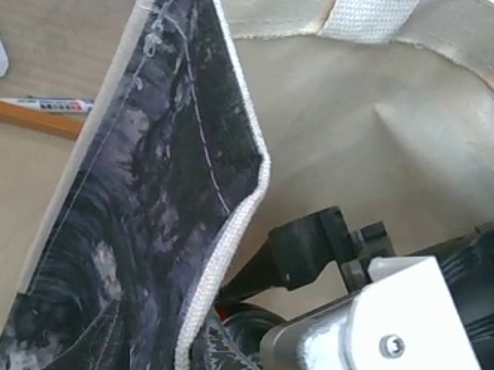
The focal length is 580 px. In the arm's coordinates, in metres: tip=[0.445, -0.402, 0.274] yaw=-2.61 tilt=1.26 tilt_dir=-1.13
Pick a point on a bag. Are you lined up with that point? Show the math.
Bag: at (279, 90)
Going straight down, the gripper lands at: (163, 316)
Offset right in the picture ≈ 0.050 m
Offset up in the picture ≈ 0.098 m
Picture right, in the arm's axes = (cos(yaw), sin(yaw)) = (cos(-2.61), sin(-2.61)) = (-0.862, -0.507)
Picture up, in the arm's axes = (-sin(yaw), cos(yaw)) = (0.507, -0.862)
Move = offset right × picture right + offset up × picture up = 0.050 × (-0.862, -0.507) + 0.098 × (0.507, -0.862) = (0.007, -0.110) m
Goal = tip + move = (0.445, -0.402) + (0.007, -0.110) = (0.452, -0.512) m
Distance to move = √(0.007² + (-0.110)²) = 0.110 m
Lined up (within 0.02 m)? 0.110 ≥ 0.02, so no
